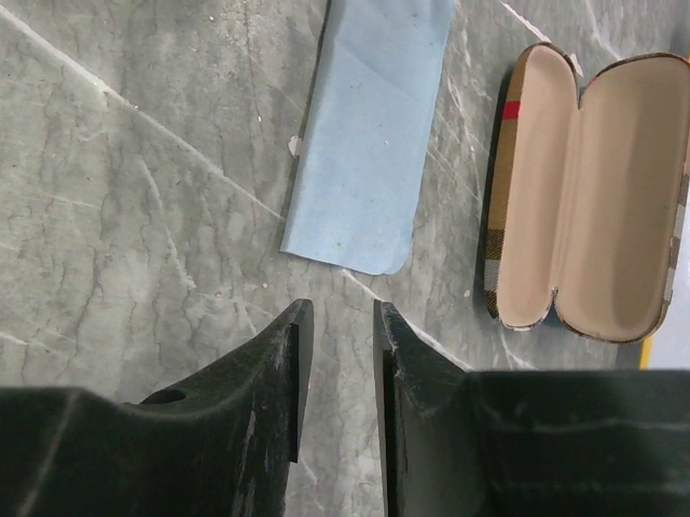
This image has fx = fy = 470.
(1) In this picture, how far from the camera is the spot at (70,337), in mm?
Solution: ~143mm
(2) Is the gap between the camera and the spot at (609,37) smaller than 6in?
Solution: nope
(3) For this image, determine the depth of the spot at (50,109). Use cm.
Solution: ~13.4cm
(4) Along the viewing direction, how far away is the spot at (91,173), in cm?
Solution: ~14.1cm
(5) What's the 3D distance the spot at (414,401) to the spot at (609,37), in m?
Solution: ~0.369m
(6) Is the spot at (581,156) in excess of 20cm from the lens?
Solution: yep
